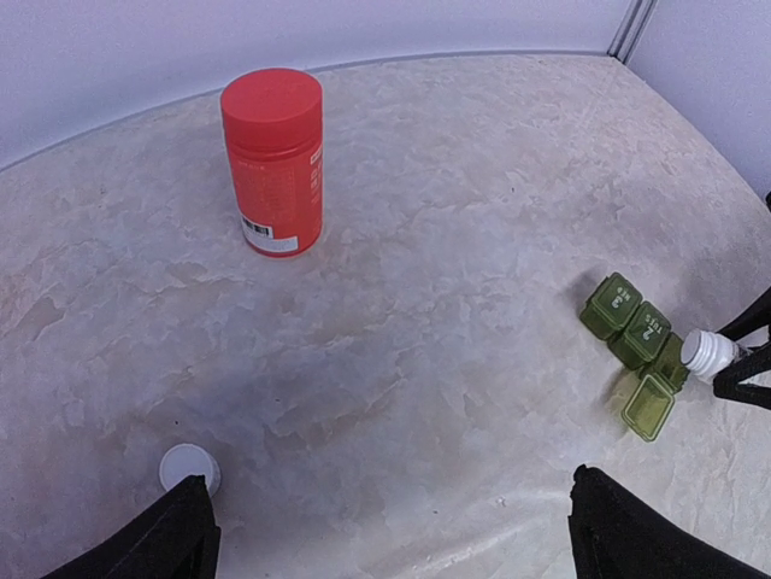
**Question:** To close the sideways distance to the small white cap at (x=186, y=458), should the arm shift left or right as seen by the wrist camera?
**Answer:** left

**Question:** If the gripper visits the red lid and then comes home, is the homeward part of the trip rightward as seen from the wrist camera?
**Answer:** yes

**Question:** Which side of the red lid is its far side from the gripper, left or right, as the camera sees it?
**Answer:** left

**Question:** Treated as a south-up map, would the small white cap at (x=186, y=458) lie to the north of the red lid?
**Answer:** yes

